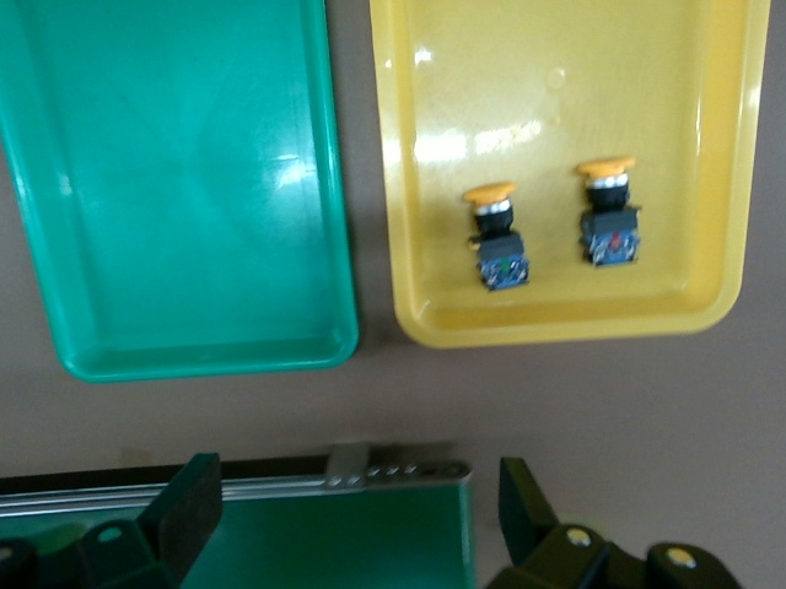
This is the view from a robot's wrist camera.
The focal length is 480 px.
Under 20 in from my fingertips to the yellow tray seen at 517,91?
yes

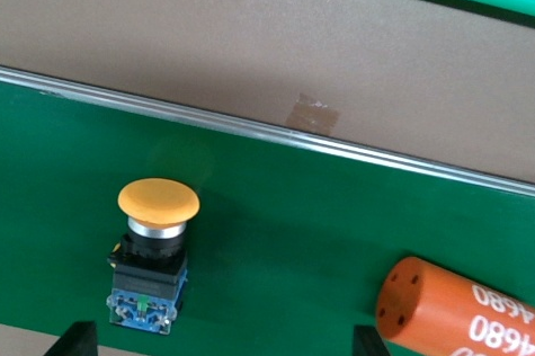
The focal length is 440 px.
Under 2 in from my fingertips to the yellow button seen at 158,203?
no

